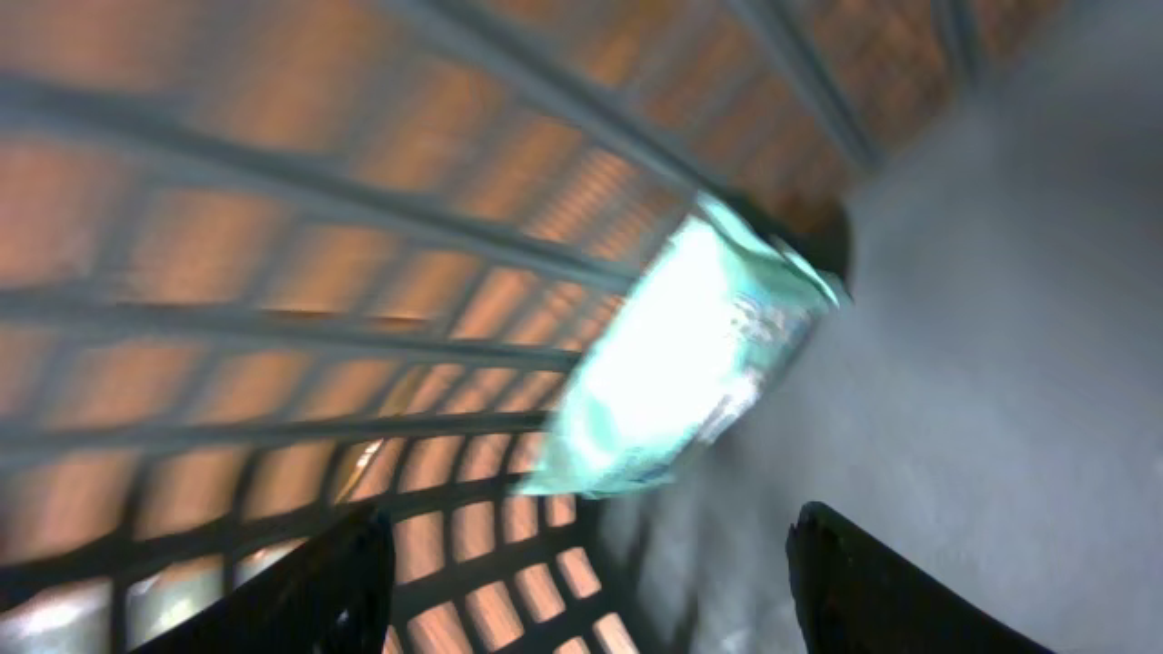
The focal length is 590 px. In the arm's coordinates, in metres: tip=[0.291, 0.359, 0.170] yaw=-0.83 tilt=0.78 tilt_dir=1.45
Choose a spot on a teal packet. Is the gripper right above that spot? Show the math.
Teal packet: at (729, 298)
Spot straight below the gripper: (799, 456)
Gap right in the picture ≈ -0.006 m
Gap up in the picture ≈ 0.051 m
Picture right, in the arm's axes = (cos(yaw), sin(yaw)) = (cos(-0.83), sin(-0.83)) = (0.675, -0.738)
Picture up, in the arm's axes = (-sin(yaw), cos(yaw)) = (0.738, 0.675)
Move = gap right × picture right + gap up × picture up = -0.006 × (0.675, -0.738) + 0.051 × (0.738, 0.675) = (0.034, 0.039) m
Target = tip + move = (0.291, 0.359) + (0.034, 0.039) = (0.325, 0.398) m
Length of the move = √(0.034² + 0.039²) = 0.052 m
Lined up (within 0.02 m)? 0.052 ≥ 0.02, so no
